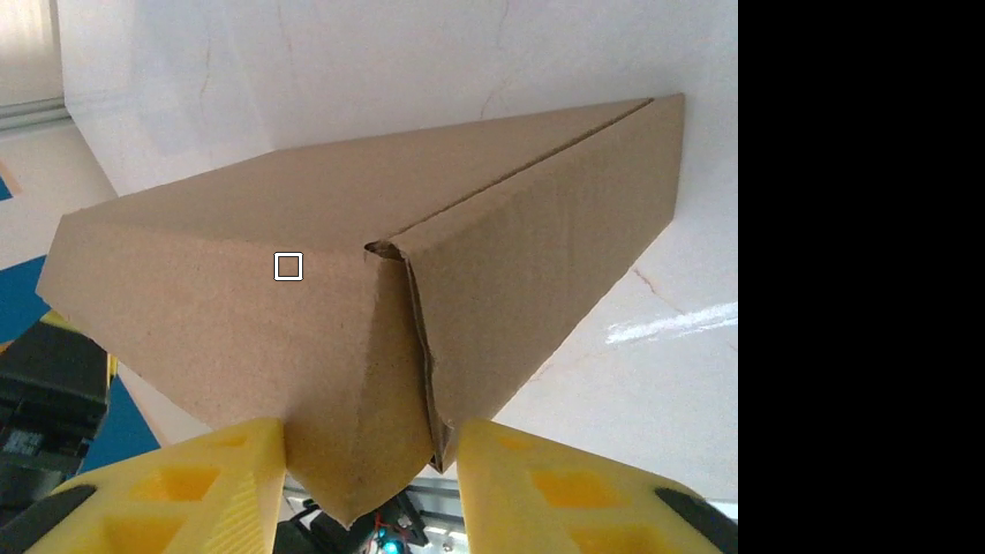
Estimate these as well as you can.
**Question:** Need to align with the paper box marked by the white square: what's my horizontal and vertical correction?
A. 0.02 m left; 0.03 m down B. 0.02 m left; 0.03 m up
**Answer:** B. 0.02 m left; 0.03 m up

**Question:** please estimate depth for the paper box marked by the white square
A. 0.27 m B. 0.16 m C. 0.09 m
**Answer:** C. 0.09 m

